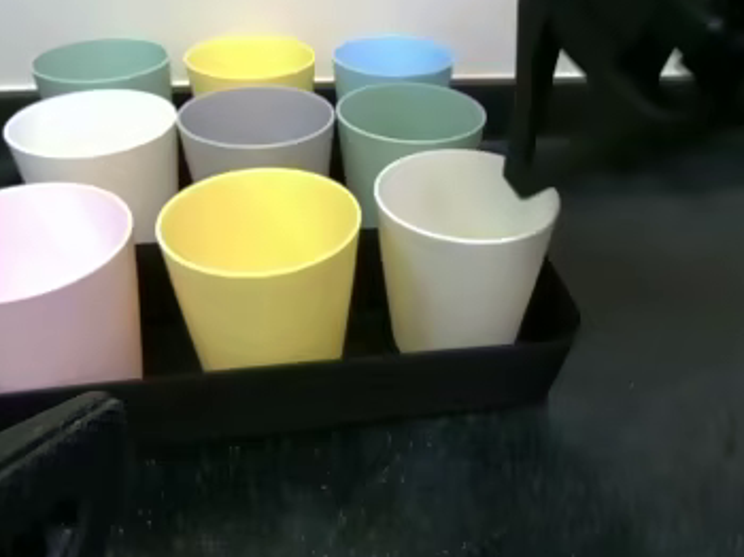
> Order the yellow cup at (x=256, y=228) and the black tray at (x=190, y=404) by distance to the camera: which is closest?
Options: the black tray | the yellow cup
the black tray
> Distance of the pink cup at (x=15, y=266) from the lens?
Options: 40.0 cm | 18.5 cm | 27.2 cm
27.2 cm
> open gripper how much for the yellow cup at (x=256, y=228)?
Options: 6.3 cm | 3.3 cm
6.3 cm
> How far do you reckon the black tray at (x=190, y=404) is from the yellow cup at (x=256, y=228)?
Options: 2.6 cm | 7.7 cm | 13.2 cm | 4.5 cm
7.7 cm
